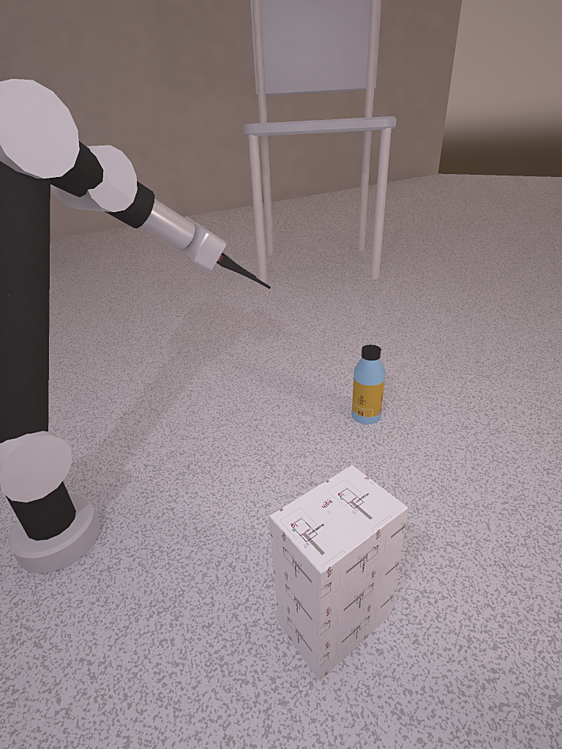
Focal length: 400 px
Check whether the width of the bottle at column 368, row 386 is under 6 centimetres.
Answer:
yes
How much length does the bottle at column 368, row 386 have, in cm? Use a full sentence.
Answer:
The longest visible dimension of the bottle at column 368, row 386 is 13.6 centimetres.
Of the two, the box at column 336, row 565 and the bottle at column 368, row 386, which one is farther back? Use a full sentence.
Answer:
Given the box at column 336, row 565 and the bottle at column 368, row 386, the farther one from the lens is the bottle.
